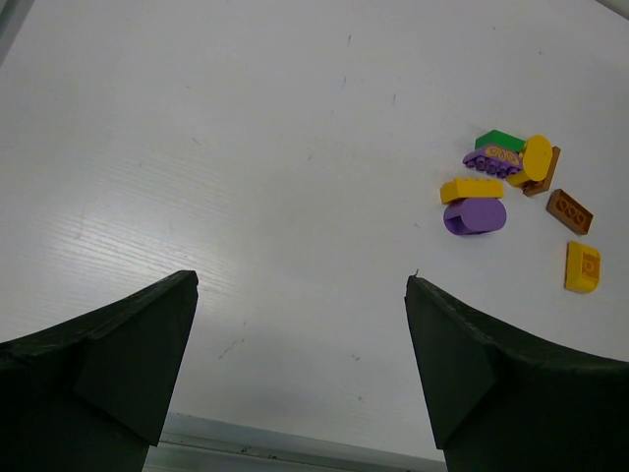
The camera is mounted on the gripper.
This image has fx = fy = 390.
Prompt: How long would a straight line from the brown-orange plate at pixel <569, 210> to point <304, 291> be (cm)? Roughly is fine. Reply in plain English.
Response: distance from the brown-orange plate at pixel <569, 210> to point <304, 291> is roughly 38 centimeters

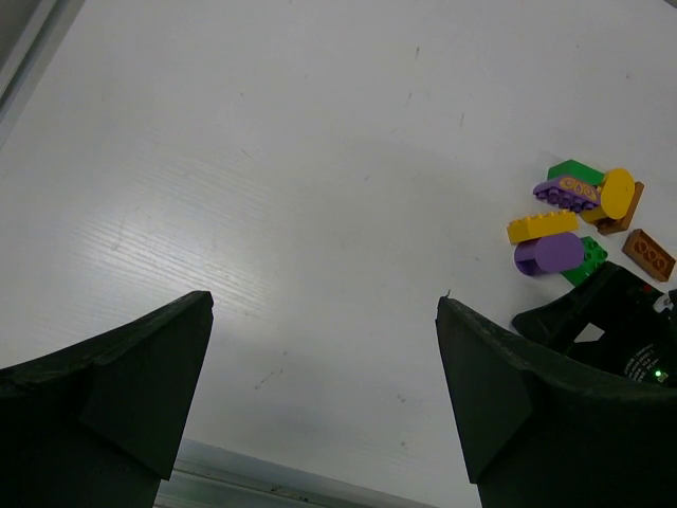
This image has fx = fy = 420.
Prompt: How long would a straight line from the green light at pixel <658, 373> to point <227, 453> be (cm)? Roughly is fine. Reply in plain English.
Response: distance from the green light at pixel <658, 373> to point <227, 453> is roughly 33 centimeters

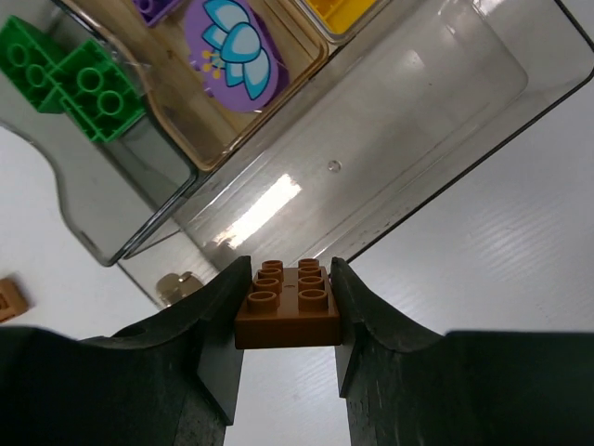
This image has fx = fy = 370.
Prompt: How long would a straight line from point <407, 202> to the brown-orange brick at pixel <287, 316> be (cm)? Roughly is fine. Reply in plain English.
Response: distance from point <407, 202> to the brown-orange brick at pixel <287, 316> is roughly 14 centimeters

